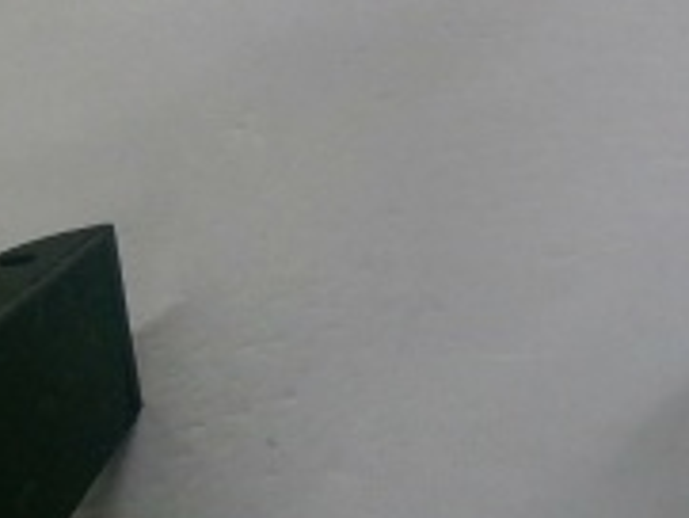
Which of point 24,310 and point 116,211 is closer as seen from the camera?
point 24,310

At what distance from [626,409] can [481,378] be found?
0.018 m

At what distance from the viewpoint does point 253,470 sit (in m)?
0.096

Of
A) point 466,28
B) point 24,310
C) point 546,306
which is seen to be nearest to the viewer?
point 24,310

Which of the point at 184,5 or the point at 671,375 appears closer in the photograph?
the point at 671,375

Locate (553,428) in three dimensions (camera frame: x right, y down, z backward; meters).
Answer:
(0.025, 0.020, -0.094)

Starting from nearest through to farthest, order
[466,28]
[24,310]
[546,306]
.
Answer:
[24,310], [546,306], [466,28]

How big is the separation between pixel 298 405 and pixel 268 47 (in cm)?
5.4

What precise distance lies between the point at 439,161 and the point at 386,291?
0.067 feet

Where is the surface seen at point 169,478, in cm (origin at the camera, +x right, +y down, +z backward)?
(-2.0, 2.5, -9.7)

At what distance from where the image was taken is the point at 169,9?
129mm

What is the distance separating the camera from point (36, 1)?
0.132m

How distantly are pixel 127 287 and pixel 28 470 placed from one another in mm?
37

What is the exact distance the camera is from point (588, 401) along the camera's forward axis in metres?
0.095

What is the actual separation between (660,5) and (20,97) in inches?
3.70

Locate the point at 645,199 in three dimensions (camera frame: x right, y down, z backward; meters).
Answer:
(0.040, -0.008, -0.106)

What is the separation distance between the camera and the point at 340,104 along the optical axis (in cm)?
11.8

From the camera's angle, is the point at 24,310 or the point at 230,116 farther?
the point at 230,116

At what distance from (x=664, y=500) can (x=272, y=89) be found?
7.6 centimetres

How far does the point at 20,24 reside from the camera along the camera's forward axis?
0.428ft

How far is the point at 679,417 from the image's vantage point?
0.093m

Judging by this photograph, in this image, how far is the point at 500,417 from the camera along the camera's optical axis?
9.5 cm

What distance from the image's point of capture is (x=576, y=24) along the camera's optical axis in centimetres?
12.1
